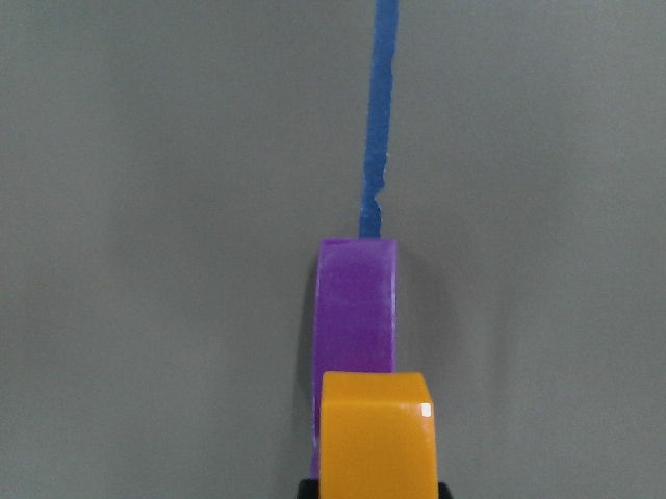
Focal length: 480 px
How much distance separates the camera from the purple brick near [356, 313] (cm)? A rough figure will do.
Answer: ~18 centimetres
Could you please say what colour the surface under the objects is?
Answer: Grey
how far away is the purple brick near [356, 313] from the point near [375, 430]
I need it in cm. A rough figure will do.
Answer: ~6 centimetres
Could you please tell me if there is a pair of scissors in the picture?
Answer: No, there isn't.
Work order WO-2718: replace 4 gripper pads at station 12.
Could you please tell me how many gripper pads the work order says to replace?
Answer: 4 gripper pads
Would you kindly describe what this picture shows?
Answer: An orange block near the gripper partly covers a purple block on a plain grey surface, with a strip of blue tape running away from them.
